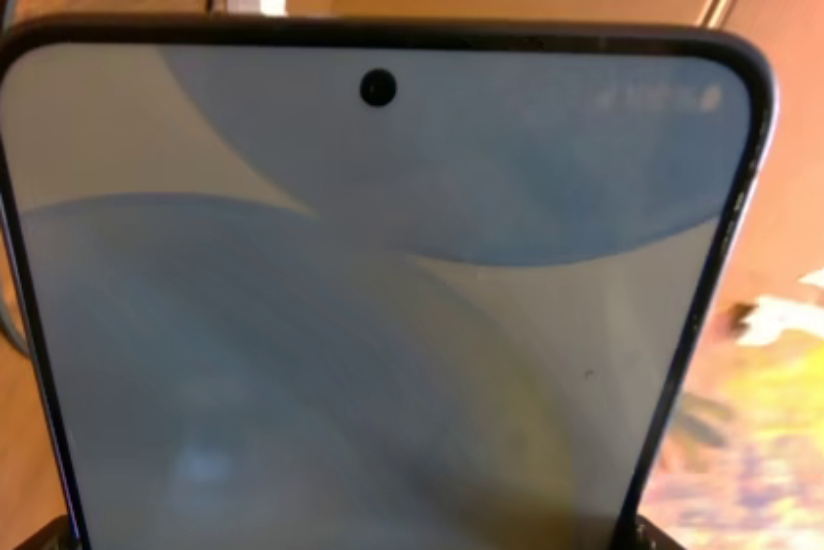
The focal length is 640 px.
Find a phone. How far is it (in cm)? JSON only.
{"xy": [370, 228], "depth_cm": 6.4}
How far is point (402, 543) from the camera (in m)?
0.085
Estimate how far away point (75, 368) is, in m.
0.072
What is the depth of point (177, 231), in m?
0.064
